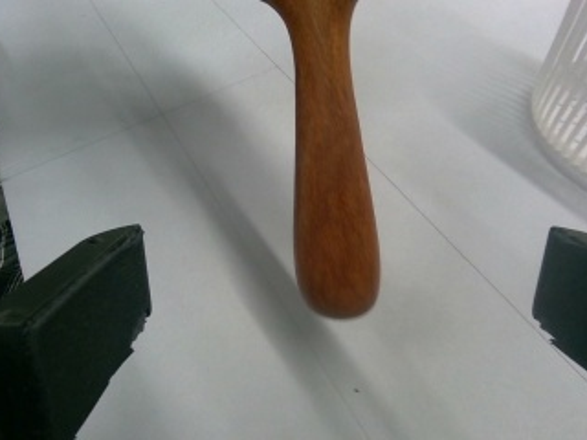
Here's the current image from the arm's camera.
Who's farther from the camera here, the point at column 243, row 55 or the point at column 446, row 226?
point at column 243, row 55

Depth check: which is nearer the camera, the point at column 149, row 136 or the point at column 77, row 74?
point at column 149, row 136

Looking at this photo, is the point at column 114, row 101 farther from the camera than the point at column 415, row 371?
Yes

What distance is the point at column 532, row 140 from the camera at (inches)? Just the number.
9.7

Kindly provide the distance between the point at column 243, row 55 and the point at column 415, row 371. Use inches. Just the number.
10.1

